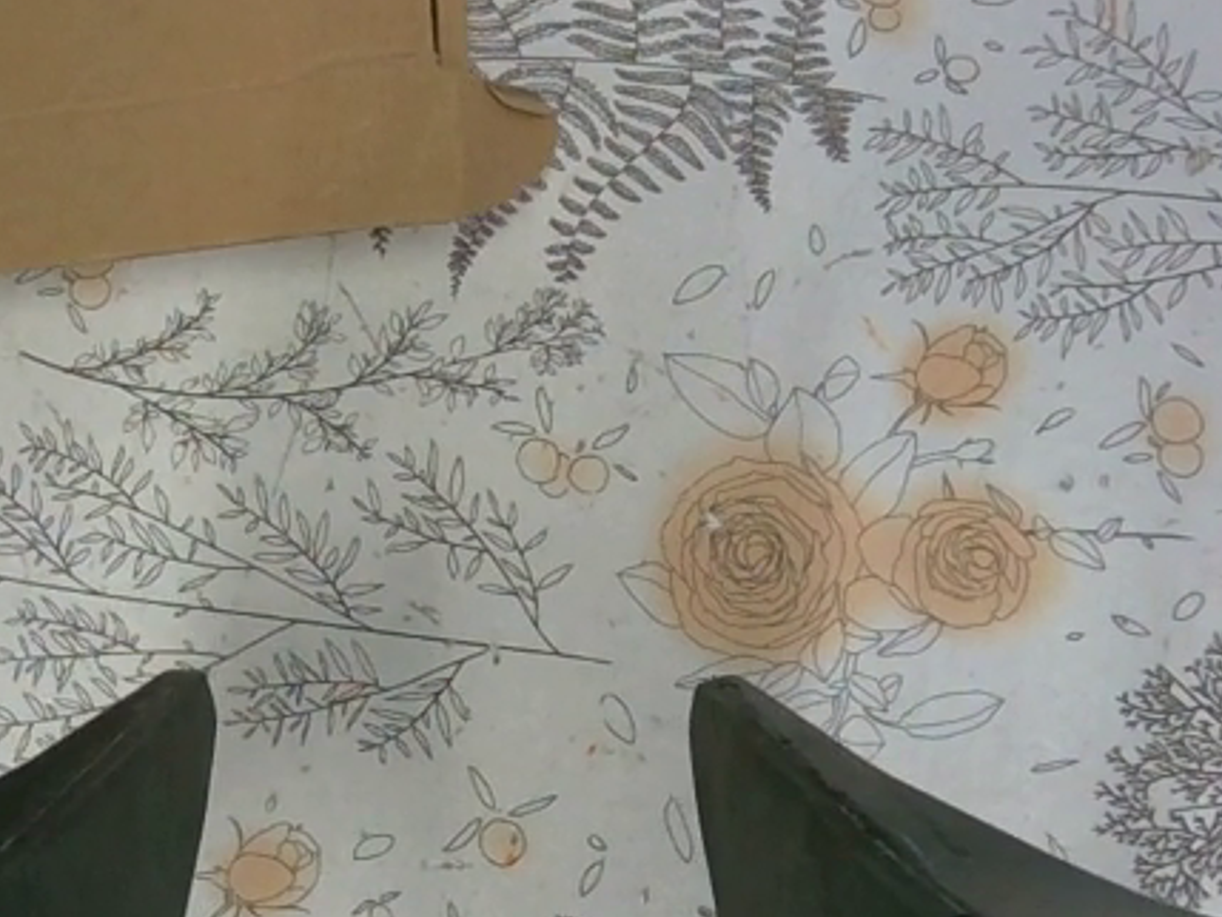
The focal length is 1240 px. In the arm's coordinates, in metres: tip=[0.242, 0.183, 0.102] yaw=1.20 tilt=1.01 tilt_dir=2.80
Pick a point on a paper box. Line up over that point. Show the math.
Paper box: pixel (172, 84)
Going straight down, the gripper lands at: (483, 710)
Offset right in the image ~ -0.061 m
Offset up in the image ~ 0.127 m
Image right, in the arm's axes = (cos(yaw), sin(yaw)) = (cos(1.20), sin(1.20)) = (0.362, 0.932)
Image up, in the arm's axes = (-sin(yaw), cos(yaw)) = (-0.932, 0.362)
Move = offset right * image right + offset up * image up = -0.061 * (0.362, 0.932) + 0.127 * (-0.932, 0.362) = (-0.140, -0.011) m
New position = tip + move = (0.242, 0.183) + (-0.140, -0.011) = (0.102, 0.172) m
Distance to move = sqrt((-0.140)**2 + (-0.011)**2) = 0.140 m
Lined up to begin with (within 0.02 m)? 0.140 >= 0.02, so no
